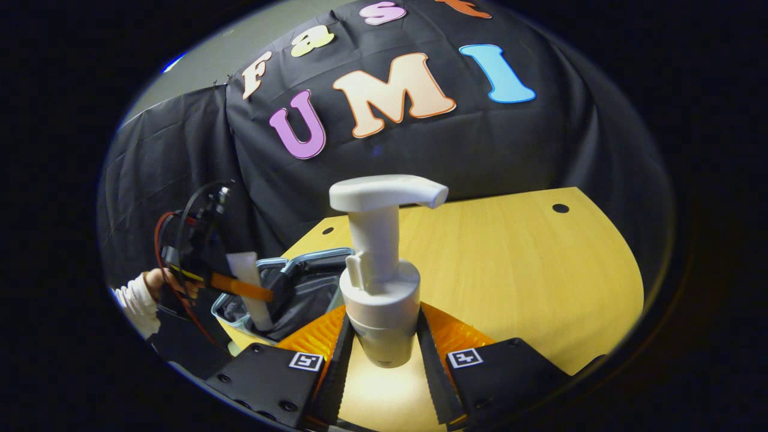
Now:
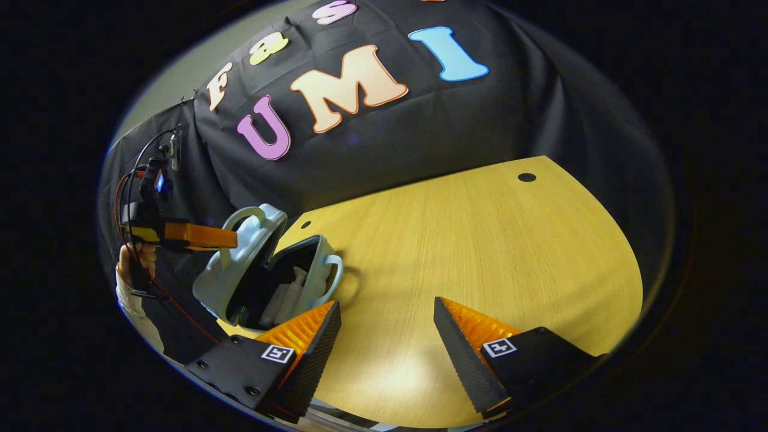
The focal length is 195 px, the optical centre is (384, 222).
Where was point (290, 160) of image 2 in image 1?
[321, 162]
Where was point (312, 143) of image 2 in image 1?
[348, 147]
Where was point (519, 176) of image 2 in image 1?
[554, 206]
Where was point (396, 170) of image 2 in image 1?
hidden
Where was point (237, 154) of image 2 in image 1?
[265, 147]
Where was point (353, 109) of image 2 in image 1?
[397, 118]
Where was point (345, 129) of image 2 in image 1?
[385, 138]
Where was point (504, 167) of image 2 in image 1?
[539, 195]
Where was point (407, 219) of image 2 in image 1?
[442, 239]
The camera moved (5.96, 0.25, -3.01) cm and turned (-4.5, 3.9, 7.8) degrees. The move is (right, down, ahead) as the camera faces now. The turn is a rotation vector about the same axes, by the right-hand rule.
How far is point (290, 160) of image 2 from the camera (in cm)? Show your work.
In image 1: (321, 162)
Lens distortion: too large to triangulate
Depth ≈ 76.5 cm
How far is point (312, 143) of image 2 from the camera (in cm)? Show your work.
In image 1: (348, 147)
Lens distortion: too large to triangulate
Depth ≈ 69.7 cm
